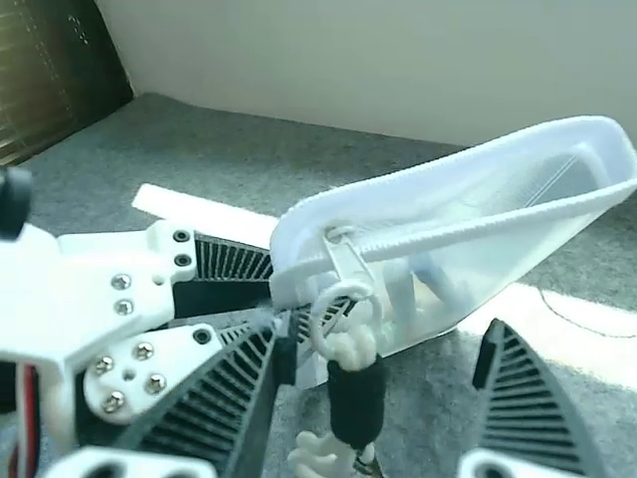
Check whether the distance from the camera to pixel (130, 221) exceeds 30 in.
No
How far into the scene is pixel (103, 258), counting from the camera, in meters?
0.147 m
